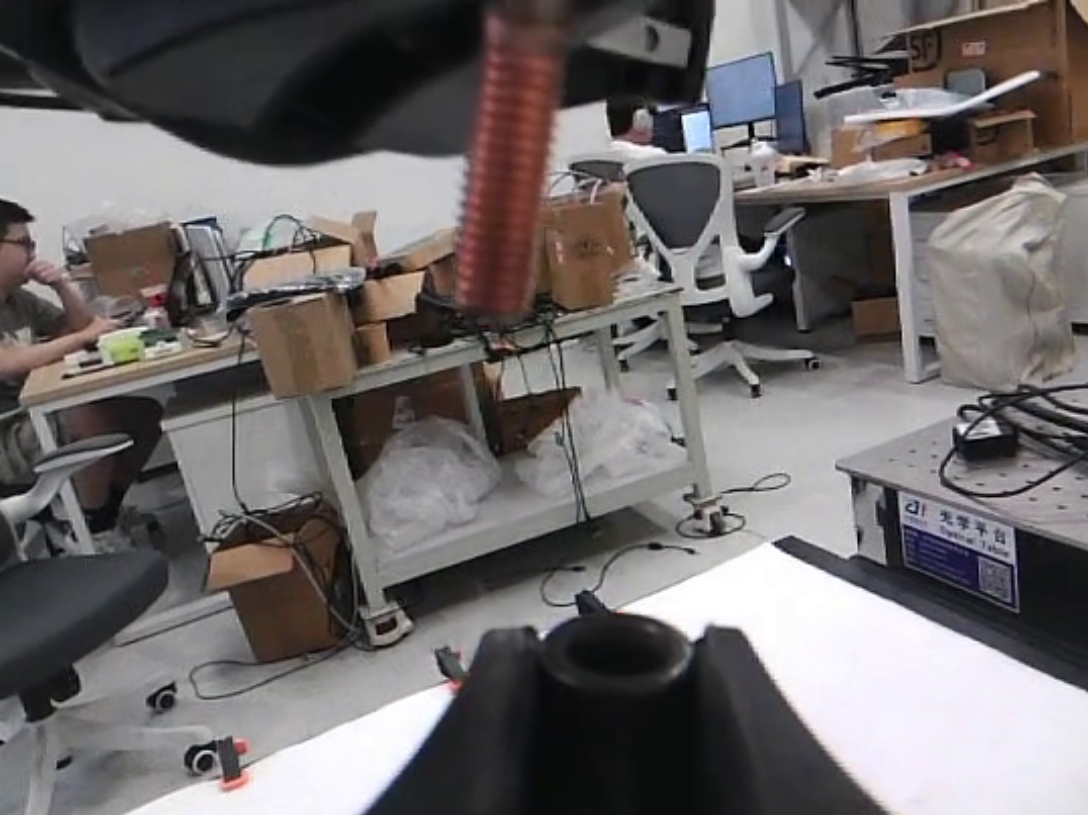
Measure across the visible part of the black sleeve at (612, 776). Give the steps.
Real span ≈ 1.6 cm
Edge pixels: (542, 773), (688, 780)
Span in pixels = √((688 - 542)² + (780 - 773)²) = 146 px
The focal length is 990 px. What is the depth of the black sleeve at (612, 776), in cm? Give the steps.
Depth = focal length · real span / span in pixels = 990 · 1.6 / 146 = 10.8 cm
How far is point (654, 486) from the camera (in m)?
2.637
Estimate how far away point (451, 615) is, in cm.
245.2
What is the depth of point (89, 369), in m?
2.668
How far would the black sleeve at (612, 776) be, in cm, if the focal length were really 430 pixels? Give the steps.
Depth = focal length · real span / span in pixels = 430 · 1.6 / 146 = 4.7 cm
